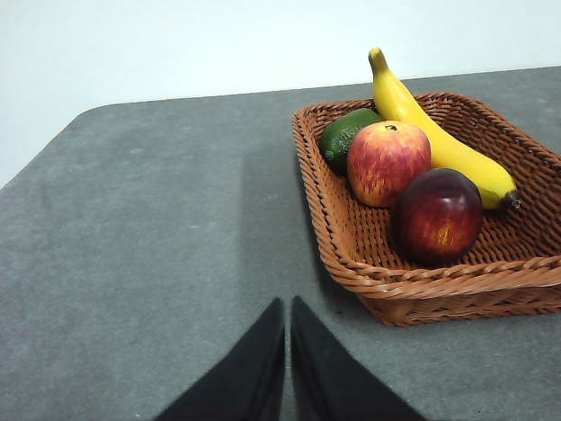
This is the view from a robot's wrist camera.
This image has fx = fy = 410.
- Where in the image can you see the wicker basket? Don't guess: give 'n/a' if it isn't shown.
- <353, 265>
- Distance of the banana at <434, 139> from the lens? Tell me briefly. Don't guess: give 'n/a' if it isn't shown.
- Somewhere near 36.3 centimetres.
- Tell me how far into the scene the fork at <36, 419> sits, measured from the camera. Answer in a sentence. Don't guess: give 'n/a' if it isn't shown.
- n/a
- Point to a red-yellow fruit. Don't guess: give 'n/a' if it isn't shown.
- <388, 162>
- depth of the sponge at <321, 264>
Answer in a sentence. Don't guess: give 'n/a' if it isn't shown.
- n/a
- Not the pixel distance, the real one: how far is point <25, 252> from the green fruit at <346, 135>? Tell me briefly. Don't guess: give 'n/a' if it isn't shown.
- approx 29.9 centimetres
